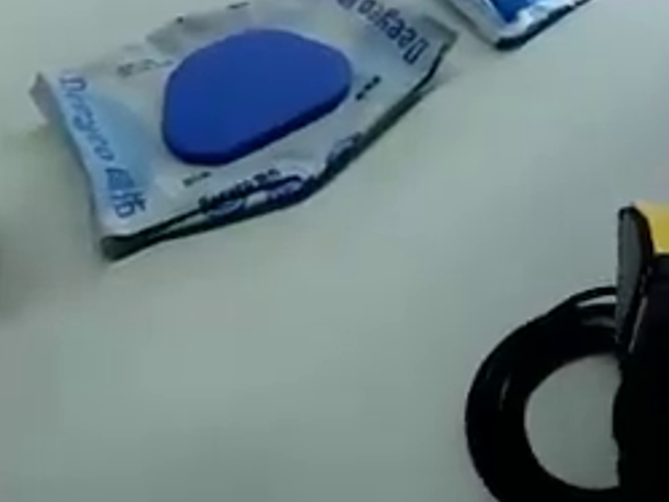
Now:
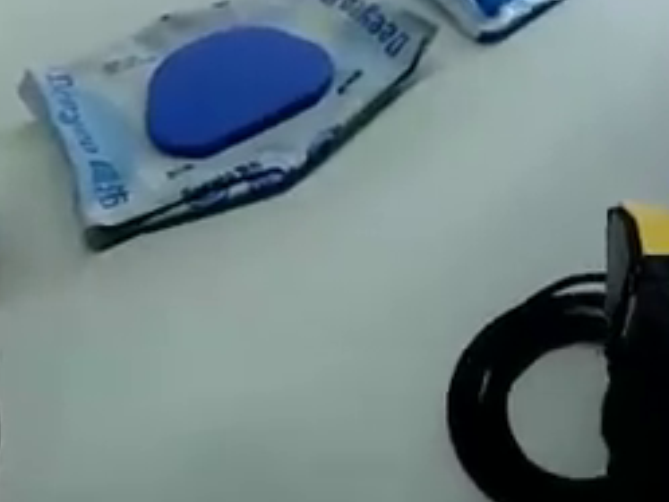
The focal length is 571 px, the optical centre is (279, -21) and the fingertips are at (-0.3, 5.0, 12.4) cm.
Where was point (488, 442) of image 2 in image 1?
[505, 452]
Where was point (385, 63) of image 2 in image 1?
[404, 69]
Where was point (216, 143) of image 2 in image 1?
[233, 150]
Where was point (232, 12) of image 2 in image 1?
[247, 14]
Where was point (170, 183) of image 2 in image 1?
[187, 192]
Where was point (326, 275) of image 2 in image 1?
[344, 285]
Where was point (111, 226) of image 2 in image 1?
[127, 236]
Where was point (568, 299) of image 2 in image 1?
[586, 310]
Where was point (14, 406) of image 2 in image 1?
[18, 416]
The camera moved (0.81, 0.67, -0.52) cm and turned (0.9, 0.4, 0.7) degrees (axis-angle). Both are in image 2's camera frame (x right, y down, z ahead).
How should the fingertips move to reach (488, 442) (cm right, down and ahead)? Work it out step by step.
Match in image 1: (505, 452)
Lens distortion: too large to triangulate
Estimated depth ≈ 15.3 cm
Right of the camera ≈ 8.0 cm
Down from the camera ≈ 17.7 cm
From the fingertips = (right, down, depth) − fingertips = (8.0, 17.7, 15.3) − (-0.3, 5.0, 12.4) = (8.3, 12.7, 2.9) cm
If I closed now, would that point be between the fingertips? no
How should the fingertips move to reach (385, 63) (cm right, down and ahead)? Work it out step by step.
Match in image 1: (404, 69)
Lens distortion: too large to triangulate
Estimated depth ≈ 31.8 cm
Right of the camera = (x − centre x) × depth ÷ focal length = (385 − 279) × 31.8 ÷ 571 = 5.9 cm
Down from the camera = (y − centre y) × depth ÷ focal length = (63 − (-21)) × 31.8 ÷ 571 = 4.7 cm
From the fingertips = (right, down, depth) − fingertips = (5.9, 4.7, 31.8) − (-0.3, 5.0, 12.4) = (6.2, -0.3, 19.4) cm
If I closed now, would that point be between the fingertips? no
